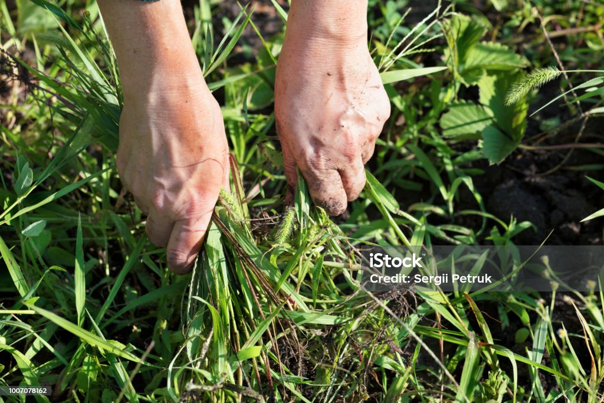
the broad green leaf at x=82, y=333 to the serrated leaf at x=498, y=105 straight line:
0.448 m.
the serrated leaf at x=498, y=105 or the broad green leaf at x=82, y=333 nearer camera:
The broad green leaf.
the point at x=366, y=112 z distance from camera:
0.605 m.
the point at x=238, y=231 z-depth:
0.613 m.
